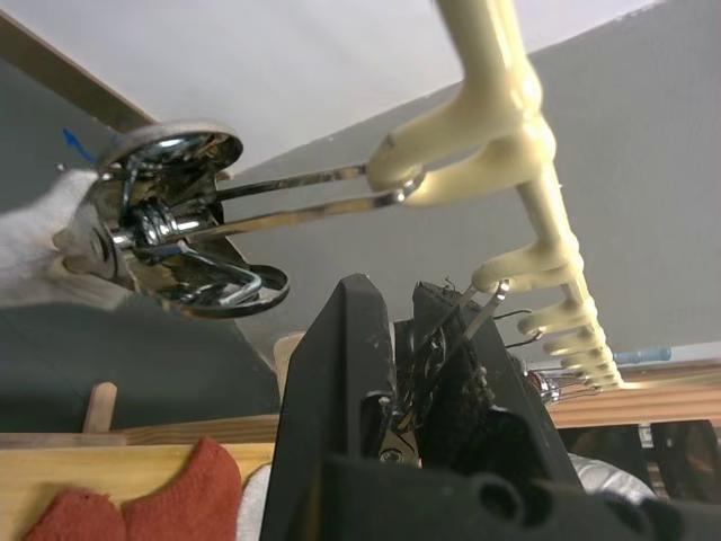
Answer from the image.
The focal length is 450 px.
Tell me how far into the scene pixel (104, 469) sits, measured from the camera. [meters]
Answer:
It's about 0.230 meters away.
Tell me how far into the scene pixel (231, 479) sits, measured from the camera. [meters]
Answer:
It's about 0.287 meters away.
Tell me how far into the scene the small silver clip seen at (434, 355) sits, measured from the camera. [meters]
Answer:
It's about 0.077 meters away.
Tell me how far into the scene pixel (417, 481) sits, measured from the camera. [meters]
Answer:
It's about 0.047 meters away.
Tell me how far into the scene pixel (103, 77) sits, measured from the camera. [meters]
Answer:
It's about 0.931 meters away.
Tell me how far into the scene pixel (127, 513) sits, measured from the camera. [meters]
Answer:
It's about 0.233 meters away.
